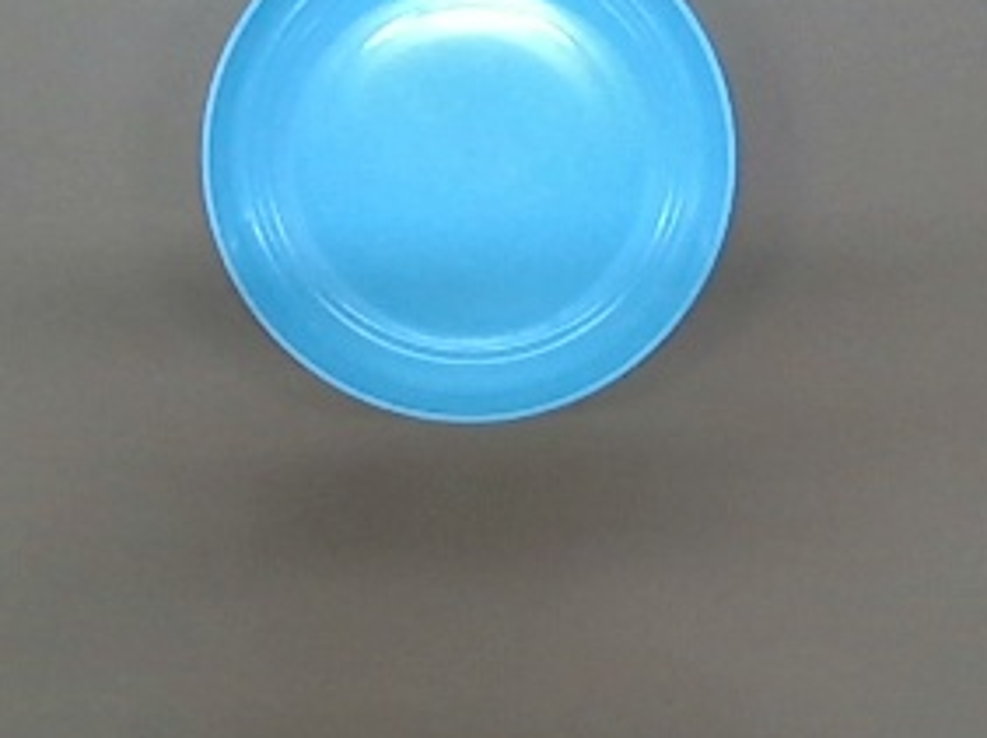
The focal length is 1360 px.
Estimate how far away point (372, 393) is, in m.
0.519
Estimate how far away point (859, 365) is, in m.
0.546
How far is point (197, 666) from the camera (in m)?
0.564
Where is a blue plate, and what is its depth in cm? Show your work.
Position in the image: (470, 148)
Edge pixels: (204, 157), (733, 157)
Size in the image = 733 − 204 = 529 px
Physical size ≈ 19.6 cm
Depth = focal length × physical size ÷ size in the image = 1360 × 19.6 ÷ 529 = 50.4 cm
